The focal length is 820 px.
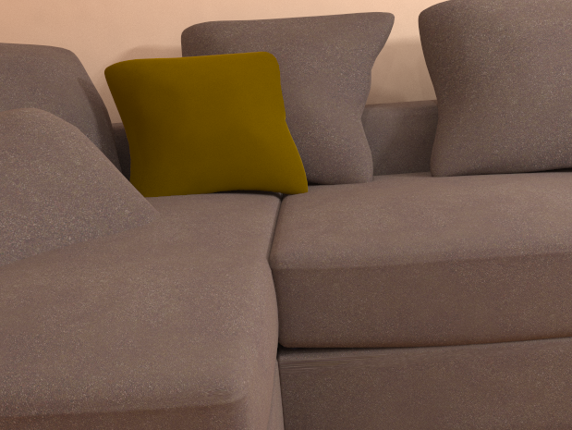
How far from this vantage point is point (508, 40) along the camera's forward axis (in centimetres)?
254

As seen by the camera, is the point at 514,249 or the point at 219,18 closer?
the point at 514,249

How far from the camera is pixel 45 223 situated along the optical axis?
193cm

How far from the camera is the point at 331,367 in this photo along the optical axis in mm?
1921

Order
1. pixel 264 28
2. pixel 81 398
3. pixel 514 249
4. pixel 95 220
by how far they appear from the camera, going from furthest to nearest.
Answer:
pixel 264 28 > pixel 95 220 > pixel 514 249 > pixel 81 398

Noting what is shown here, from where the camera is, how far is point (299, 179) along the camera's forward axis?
2.55 metres

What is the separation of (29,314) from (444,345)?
3.07ft

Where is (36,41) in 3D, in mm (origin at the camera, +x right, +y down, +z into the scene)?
(-960, -669, 3216)

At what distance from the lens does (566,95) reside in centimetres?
246

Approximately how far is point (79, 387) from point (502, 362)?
104cm

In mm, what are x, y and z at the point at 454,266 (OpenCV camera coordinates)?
(382, 118, 1845)

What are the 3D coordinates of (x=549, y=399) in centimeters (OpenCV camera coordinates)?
(63, 44, 192)

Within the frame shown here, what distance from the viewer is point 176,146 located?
99.0 inches

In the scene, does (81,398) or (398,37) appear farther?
(398,37)

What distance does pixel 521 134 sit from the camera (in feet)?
8.17

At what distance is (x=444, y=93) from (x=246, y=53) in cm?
66

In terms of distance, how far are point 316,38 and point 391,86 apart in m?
0.56

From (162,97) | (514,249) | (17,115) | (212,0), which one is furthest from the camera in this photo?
(212,0)

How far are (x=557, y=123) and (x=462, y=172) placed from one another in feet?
1.06

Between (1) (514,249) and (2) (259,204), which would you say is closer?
(1) (514,249)

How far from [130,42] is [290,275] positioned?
1.67m

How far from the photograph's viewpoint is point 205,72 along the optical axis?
2.60m

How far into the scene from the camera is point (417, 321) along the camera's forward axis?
1877 millimetres
